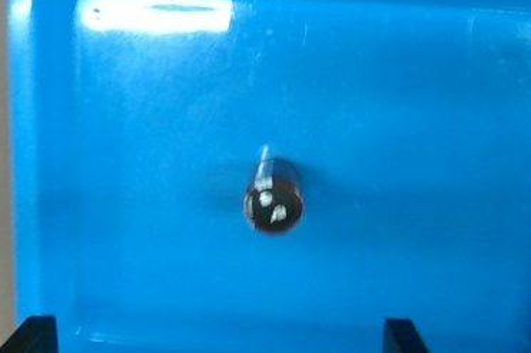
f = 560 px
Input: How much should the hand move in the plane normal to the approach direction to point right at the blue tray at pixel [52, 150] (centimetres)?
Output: 10.4 left / 4.3 up
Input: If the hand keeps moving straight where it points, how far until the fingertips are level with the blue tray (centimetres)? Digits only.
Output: 15.1
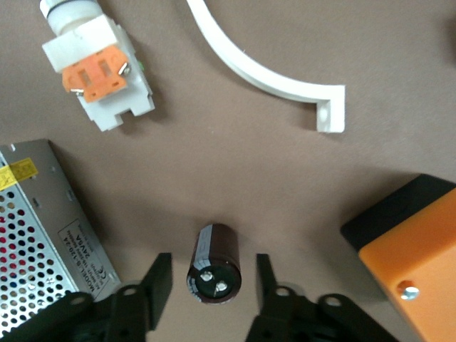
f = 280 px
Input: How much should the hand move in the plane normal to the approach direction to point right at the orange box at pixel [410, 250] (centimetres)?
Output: 10.2 right / 2.5 up
